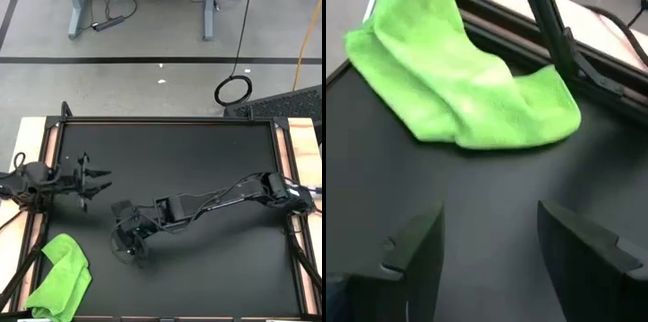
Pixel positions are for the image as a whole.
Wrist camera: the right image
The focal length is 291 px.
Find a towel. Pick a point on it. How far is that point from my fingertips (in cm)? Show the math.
Where the fingertips would meet: pixel (490, 211), depth ≈ 10.9 cm
Towel: pixel (462, 85), depth ≈ 28.5 cm
Forward = object depth - fingertip depth = 28.5 - 10.9 = 17.6 cm
Right of the fingertips ≈ -1.0 cm
Down from the fingertips ≈ -9.4 cm
Distance = √(forward² + right² + down²) = √(17.6² + (-1.0)² + (-9.4)²) = 20.0 cm
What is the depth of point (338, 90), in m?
0.312
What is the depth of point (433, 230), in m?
0.090
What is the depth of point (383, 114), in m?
0.307
